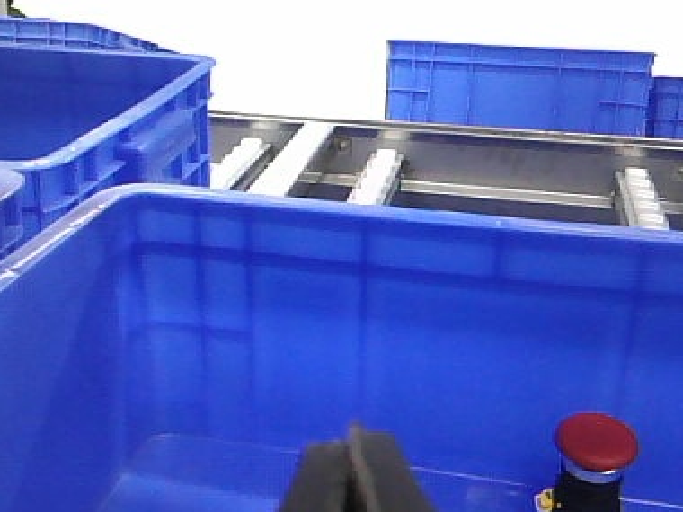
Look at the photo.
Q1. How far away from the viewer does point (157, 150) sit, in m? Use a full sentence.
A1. Looking through the camera, point (157, 150) is about 0.597 m away.

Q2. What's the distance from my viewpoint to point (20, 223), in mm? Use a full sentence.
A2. Point (20, 223) appears at a camera distance of 462 mm.

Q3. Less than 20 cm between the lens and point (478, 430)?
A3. Nope

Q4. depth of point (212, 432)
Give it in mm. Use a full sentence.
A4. From the viewpoint of this photo, point (212, 432) is 503 mm away.

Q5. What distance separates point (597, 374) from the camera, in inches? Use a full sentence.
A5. The distance from the camera to point (597, 374) is 17.3 in.

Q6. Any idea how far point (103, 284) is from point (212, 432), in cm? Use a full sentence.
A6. Point (103, 284) and point (212, 432) sit about 11.8 cm from each other.

